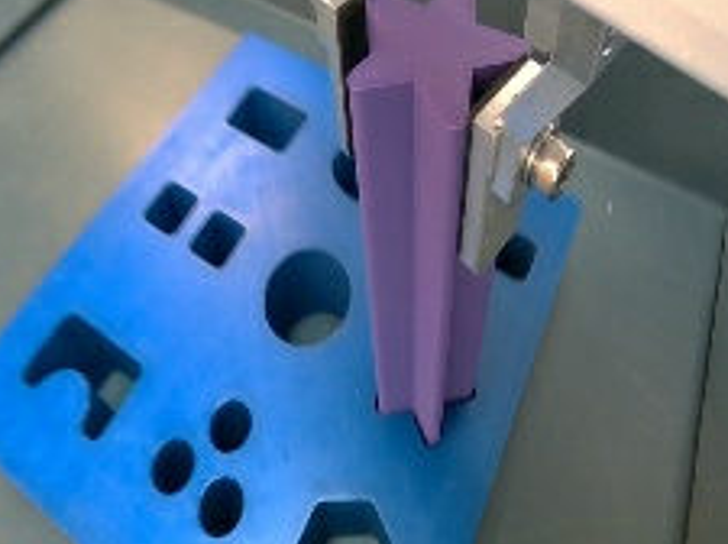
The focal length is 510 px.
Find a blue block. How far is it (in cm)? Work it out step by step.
Location: (160, 396)
Opposite edges: (60, 266), (487, 490)
Apparent span = sqrt((487 - 60)^2 + (490 - 266)^2) = 482 px
Actual span ≈ 22.5 cm
Depth = focal length * actual span / apparent span = 510 * 22.5 / 482 = 23.8 cm
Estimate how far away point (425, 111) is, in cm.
12.0
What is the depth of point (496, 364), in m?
0.236
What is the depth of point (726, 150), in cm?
31.0
